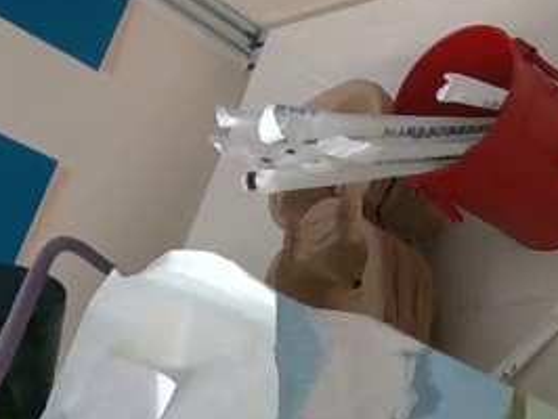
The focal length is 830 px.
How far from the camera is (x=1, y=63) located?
34.03 inches

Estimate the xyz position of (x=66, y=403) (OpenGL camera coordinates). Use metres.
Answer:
(-0.083, -0.076, -0.334)

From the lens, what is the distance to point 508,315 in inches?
19.95

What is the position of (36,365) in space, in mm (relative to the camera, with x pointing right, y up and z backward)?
(-108, -70, -385)

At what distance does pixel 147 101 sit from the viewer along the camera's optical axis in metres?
0.957

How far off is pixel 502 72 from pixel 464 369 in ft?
0.804

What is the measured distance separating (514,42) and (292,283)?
8.63 inches

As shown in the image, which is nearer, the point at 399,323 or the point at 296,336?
the point at 296,336

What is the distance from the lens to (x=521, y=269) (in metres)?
0.515

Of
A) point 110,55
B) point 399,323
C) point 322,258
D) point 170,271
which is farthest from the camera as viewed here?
point 110,55

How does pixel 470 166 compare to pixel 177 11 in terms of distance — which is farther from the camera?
pixel 177 11

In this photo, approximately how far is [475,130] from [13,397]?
0.270m

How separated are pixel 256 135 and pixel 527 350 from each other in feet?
0.684

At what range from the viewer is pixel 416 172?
1.438 ft

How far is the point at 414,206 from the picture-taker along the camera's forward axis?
1.794ft

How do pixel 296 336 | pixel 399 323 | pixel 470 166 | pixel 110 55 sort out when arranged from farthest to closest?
1. pixel 110 55
2. pixel 399 323
3. pixel 470 166
4. pixel 296 336

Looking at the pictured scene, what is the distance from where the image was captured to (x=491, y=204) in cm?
46.3

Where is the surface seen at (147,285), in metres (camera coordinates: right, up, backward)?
(-0.050, -0.030, -0.329)

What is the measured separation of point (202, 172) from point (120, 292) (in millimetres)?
671

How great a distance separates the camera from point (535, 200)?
0.459 metres

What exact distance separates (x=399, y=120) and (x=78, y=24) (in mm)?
573

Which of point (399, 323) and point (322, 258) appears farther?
point (322, 258)

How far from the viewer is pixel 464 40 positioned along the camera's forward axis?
0.478 m
